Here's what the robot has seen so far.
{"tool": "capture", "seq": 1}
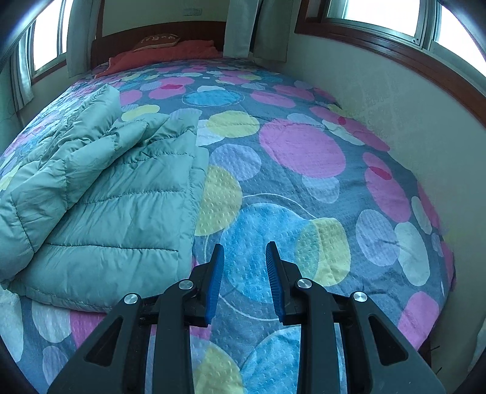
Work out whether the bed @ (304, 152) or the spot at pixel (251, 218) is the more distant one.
bed @ (304, 152)
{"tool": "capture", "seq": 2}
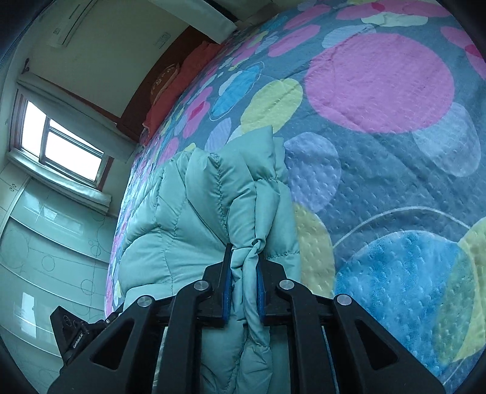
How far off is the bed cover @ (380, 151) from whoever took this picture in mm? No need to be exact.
89
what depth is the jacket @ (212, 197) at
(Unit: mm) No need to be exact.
128
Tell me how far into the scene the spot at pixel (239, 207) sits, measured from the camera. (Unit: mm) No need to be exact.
119
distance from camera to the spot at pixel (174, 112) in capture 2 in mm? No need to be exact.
796
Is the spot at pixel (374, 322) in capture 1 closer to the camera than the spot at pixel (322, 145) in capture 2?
yep
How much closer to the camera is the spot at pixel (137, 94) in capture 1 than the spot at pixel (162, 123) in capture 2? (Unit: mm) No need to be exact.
653
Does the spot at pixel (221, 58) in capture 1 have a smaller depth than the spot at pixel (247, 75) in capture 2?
nope
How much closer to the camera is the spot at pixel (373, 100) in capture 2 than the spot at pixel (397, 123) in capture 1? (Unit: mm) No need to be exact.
262
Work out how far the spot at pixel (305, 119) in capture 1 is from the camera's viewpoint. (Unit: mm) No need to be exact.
385
